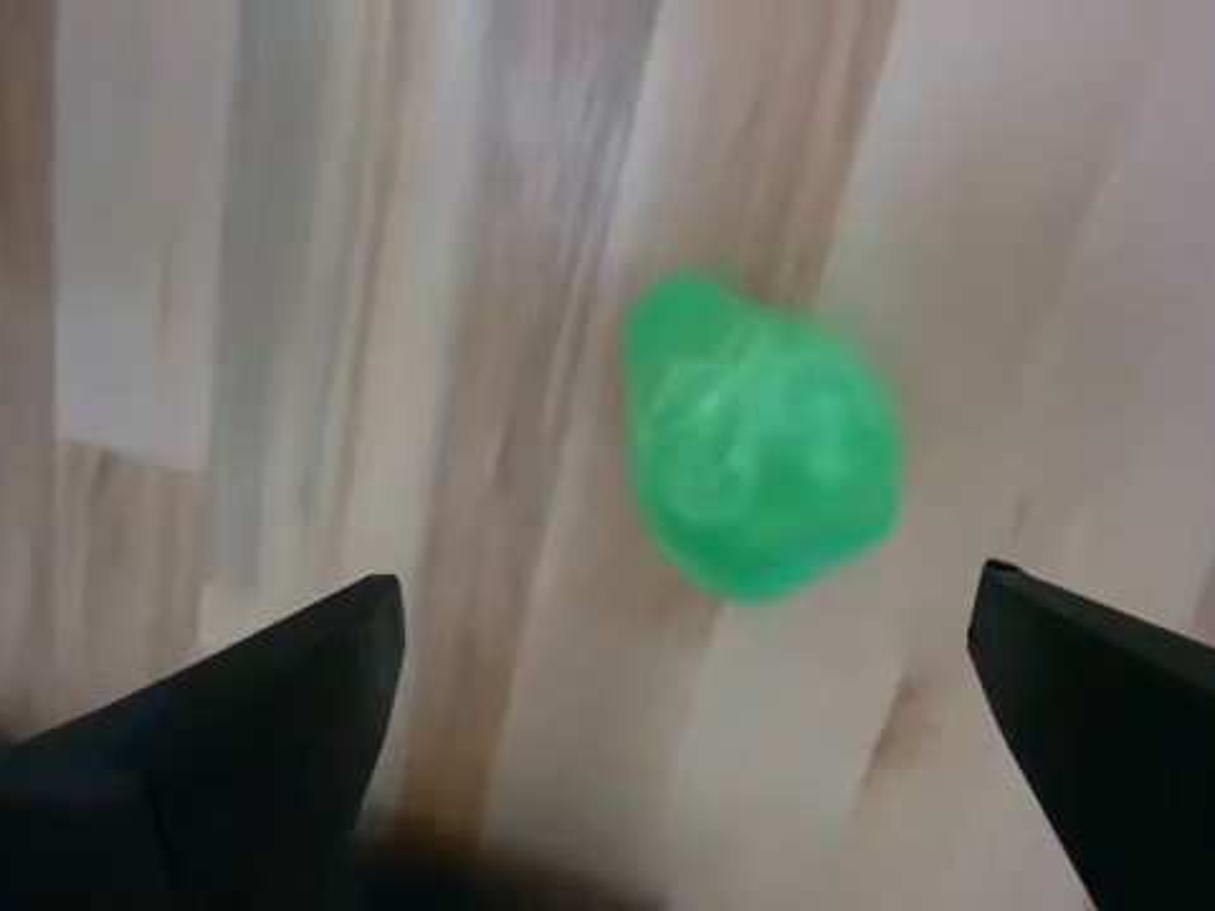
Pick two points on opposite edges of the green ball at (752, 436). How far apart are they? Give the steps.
Actual size ~ 4.7 cm
Endpoints: (627, 444), (895, 428)
Apparent size = sqrt((895 - 627)**2 + (444 - 428)**2) = 268 px
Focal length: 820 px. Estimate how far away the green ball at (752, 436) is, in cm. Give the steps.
Distance from the camera = focal length * actual size / apparent size = 820 * 4.7 / 268 = 14.4 cm
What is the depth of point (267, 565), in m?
0.205
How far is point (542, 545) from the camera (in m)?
0.189
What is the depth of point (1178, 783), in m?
0.072
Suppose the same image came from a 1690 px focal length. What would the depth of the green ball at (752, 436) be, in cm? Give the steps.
Distance from the camera = focal length * actual size / apparent size = 1690 * 4.7 / 268 = 29.6 cm
